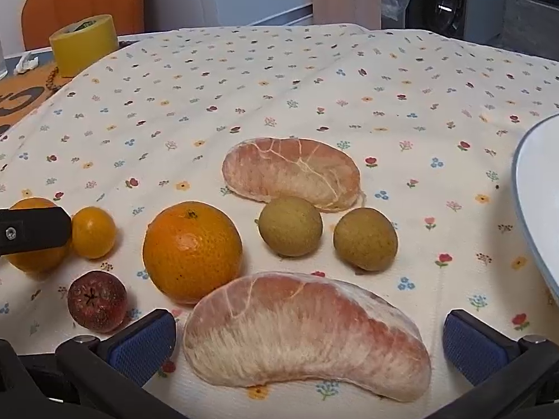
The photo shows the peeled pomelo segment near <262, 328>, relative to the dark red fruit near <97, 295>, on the right.
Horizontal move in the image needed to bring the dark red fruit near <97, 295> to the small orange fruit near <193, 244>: right.
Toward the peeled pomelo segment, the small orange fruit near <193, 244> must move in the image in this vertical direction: down.
